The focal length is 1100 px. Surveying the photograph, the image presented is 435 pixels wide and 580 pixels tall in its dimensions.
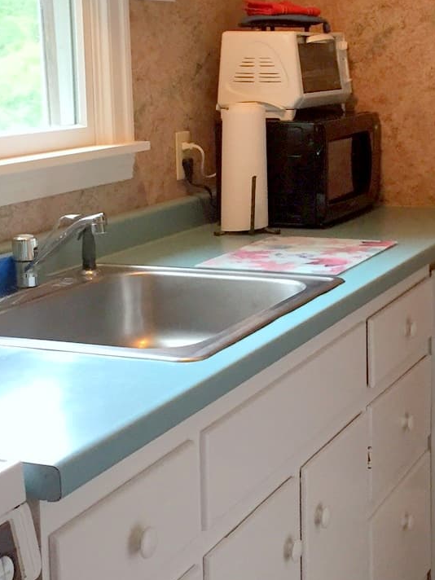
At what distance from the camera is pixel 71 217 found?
212 centimetres

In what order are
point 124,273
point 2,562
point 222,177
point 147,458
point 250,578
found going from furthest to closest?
point 222,177, point 124,273, point 250,578, point 147,458, point 2,562

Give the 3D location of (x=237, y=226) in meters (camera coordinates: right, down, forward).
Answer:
(0.05, -0.15, 2.66)

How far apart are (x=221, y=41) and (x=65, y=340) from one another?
118 cm

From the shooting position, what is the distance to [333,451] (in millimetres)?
2001

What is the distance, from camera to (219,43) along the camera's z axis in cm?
290

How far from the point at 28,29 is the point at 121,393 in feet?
3.86

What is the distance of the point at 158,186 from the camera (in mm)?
2689

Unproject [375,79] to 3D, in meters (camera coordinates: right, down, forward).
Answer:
(0.45, -0.59, 3.05)

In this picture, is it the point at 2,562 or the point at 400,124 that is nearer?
the point at 2,562

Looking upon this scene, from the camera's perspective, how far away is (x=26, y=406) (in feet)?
4.56

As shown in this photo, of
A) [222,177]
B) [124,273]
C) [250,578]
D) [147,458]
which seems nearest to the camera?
[147,458]

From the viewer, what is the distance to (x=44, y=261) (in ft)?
6.99

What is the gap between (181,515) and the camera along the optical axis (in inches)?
58.2

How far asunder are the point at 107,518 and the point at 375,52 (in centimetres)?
204

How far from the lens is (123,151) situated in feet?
8.13

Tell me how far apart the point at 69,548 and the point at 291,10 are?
1.90 meters

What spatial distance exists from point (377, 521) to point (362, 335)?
42 centimetres

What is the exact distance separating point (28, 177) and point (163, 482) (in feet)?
3.08

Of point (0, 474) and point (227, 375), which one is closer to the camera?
point (0, 474)

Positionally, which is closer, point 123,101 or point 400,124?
point 123,101

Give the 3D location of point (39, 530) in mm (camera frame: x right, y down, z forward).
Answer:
(-189, 257, 1197)

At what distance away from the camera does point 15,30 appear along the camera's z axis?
229 centimetres
